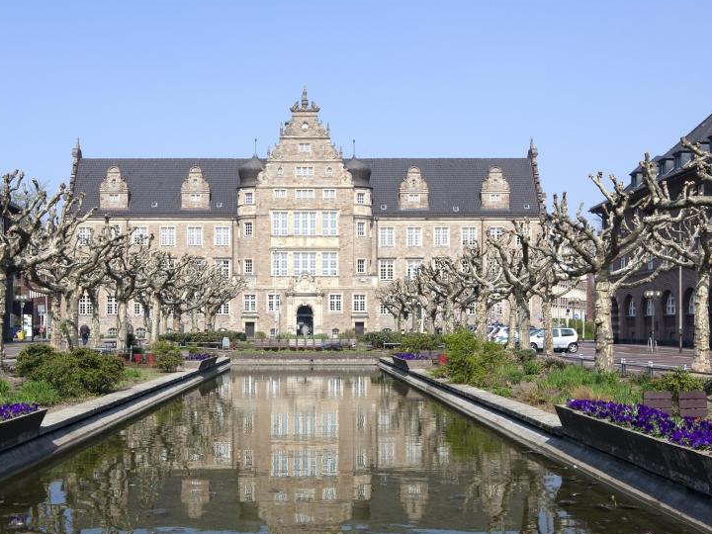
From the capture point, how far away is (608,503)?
1262 cm

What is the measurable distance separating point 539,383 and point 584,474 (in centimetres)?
1112

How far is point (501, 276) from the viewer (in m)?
49.8

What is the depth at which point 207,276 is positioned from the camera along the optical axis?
69361 mm

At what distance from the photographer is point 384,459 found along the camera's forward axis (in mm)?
16548

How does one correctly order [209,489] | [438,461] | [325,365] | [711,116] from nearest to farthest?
[209,489], [438,461], [325,365], [711,116]

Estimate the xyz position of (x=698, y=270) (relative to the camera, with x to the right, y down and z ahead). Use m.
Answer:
(9.89, 0.10, 27.87)

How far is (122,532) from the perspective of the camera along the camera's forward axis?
416 inches

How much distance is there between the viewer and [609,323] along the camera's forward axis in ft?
82.9

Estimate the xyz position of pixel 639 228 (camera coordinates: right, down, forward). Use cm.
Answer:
(790, -106, 2683)

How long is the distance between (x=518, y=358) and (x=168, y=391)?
39.4 feet

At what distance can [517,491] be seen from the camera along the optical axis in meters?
13.5

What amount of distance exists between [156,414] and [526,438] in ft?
32.7

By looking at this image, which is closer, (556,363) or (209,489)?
(209,489)

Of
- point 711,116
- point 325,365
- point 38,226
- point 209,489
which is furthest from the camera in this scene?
point 711,116

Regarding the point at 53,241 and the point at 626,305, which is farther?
the point at 626,305

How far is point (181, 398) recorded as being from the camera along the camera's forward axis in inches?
1158

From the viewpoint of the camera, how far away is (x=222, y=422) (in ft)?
72.5

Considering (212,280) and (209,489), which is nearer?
(209,489)

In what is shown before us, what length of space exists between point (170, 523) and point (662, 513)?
20.0 feet

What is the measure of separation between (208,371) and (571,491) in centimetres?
2869

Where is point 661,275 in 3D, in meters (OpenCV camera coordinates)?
(21.25, 0.60, 67.11)

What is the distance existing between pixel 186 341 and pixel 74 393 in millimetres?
33237
